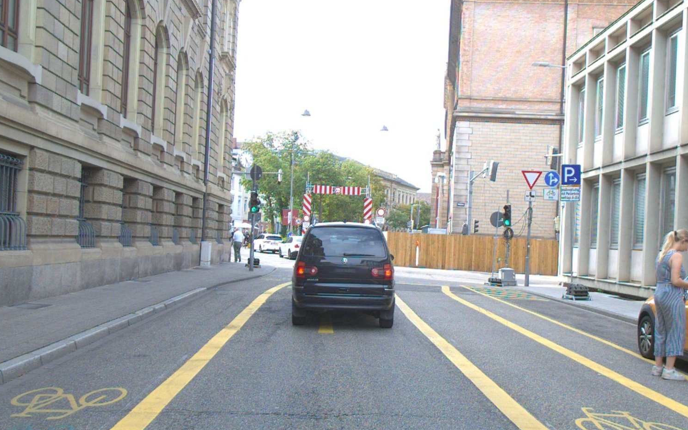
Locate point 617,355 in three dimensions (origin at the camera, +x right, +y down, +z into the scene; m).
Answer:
(4.02, 1.97, 11.01)

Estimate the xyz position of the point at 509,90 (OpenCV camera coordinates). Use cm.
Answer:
(1094, -779, 4953)

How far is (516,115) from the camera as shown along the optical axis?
49.1 m

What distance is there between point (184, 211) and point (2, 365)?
19.9 meters

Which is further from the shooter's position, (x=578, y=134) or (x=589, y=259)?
(x=578, y=134)

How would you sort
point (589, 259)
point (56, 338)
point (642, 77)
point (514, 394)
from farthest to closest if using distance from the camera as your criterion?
point (589, 259) > point (642, 77) > point (56, 338) > point (514, 394)

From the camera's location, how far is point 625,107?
83.1ft

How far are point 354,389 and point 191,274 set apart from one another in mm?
17697

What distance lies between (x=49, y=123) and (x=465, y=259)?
108 ft

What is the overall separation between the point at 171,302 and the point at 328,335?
17.8 ft

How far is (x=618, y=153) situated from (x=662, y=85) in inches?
149

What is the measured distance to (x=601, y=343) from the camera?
12244mm

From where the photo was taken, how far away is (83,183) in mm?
17235

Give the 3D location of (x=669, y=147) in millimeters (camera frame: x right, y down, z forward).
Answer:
(9014, -1785, 20864)

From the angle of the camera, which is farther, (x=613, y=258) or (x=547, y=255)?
(x=547, y=255)

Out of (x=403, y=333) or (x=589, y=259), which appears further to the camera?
(x=589, y=259)

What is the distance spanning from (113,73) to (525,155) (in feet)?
116

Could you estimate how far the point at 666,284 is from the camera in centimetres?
938

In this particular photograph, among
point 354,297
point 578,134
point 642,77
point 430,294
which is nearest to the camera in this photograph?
point 354,297

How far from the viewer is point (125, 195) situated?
2087 centimetres

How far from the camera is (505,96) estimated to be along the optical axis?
163ft

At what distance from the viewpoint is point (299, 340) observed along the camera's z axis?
35.4 feet

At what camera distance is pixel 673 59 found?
21699 mm
